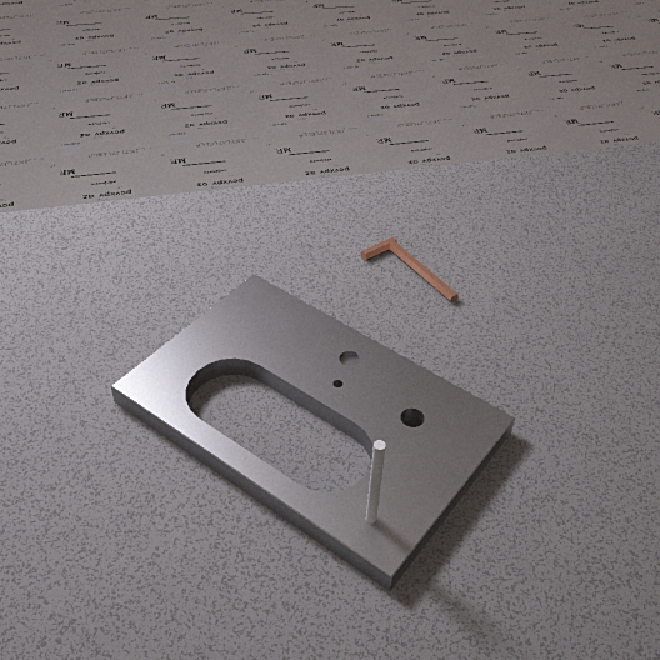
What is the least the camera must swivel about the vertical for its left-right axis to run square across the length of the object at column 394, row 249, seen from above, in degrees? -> 38°
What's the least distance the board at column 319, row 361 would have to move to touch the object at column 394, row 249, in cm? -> 5.6 cm
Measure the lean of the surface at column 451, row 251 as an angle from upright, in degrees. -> 90°
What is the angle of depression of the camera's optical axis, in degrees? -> 45°
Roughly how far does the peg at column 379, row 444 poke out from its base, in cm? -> 4.9 cm
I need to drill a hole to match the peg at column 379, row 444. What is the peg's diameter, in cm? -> 0.4 cm
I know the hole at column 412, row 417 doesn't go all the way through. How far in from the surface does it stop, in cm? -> 0.9 cm
